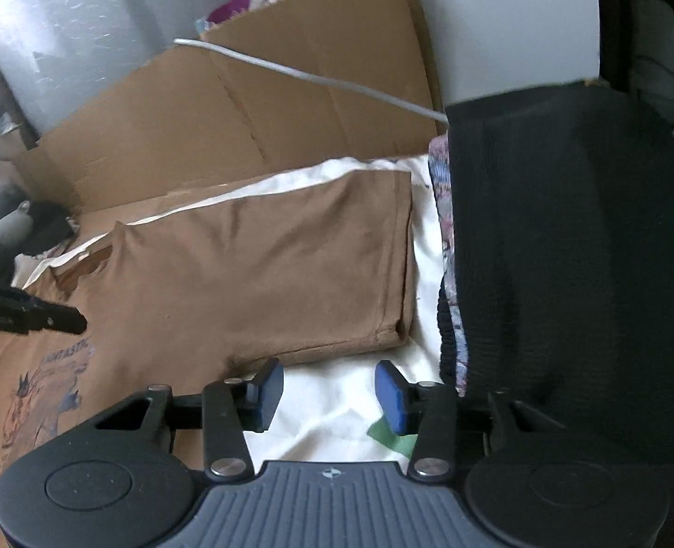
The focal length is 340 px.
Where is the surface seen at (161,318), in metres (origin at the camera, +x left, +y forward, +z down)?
(0.178, 0.313, 0.045)

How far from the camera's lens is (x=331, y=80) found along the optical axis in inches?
12.70

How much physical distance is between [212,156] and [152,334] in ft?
0.898

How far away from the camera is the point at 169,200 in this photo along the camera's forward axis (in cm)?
51.6

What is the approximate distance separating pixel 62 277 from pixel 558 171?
1.978 ft

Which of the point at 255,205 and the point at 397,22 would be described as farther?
the point at 255,205

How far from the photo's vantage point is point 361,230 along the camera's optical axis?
0.293 meters

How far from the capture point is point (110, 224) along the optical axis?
56.1 centimetres

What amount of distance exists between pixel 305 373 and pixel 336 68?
302 millimetres

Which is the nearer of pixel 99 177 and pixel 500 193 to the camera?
pixel 500 193

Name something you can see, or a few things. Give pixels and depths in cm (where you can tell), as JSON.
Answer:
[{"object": "sheet", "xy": [337, 416], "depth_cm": 20.0}, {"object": "grey cable", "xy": [314, 79]}]

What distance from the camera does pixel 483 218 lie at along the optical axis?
0.151 meters

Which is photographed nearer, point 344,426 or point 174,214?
point 344,426

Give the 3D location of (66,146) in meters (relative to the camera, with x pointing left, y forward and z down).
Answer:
(0.532, 0.481, -0.255)

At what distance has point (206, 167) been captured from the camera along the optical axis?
1.539ft

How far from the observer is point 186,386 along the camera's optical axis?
0.247 m

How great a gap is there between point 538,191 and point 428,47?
239mm

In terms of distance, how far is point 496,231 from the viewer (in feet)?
0.476
